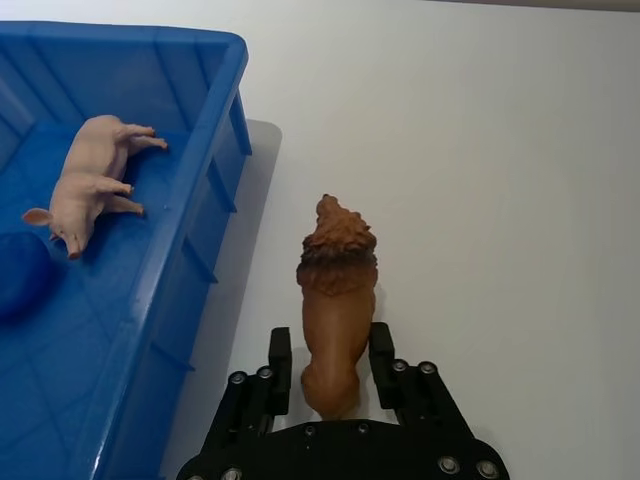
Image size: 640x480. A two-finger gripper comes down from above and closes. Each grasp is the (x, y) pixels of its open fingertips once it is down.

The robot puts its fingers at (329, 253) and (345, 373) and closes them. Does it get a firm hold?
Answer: No

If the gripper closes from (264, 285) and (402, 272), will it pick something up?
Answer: Yes

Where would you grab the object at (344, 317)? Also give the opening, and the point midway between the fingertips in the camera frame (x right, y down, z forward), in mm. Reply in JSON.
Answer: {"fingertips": [[273, 312], [399, 304]], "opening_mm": 55, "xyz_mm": [8, 30, 170]}

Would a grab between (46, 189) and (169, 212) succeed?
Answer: Yes

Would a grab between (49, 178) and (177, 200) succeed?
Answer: Yes

